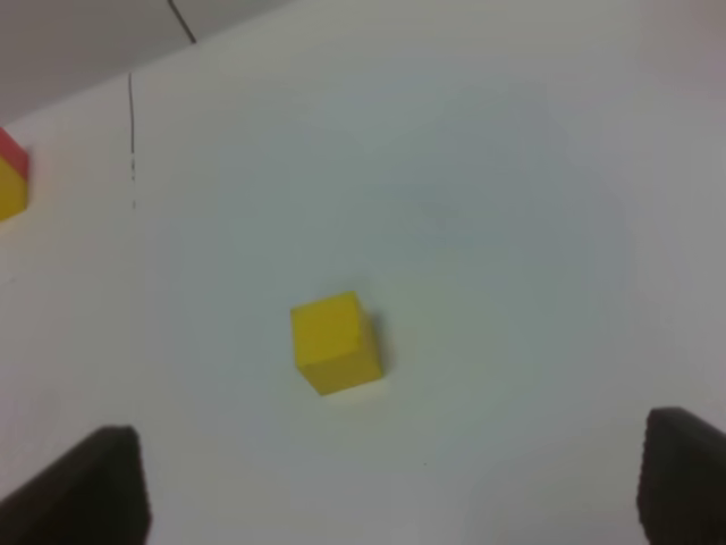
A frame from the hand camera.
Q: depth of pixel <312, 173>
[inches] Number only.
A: 21.6
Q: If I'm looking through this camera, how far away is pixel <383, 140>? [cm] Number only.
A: 55.1
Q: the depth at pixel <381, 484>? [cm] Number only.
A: 38.2
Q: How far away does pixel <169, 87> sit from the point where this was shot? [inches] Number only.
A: 26.5
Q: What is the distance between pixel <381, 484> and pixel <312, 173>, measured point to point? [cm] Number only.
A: 26.5
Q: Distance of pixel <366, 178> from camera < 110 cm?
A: yep
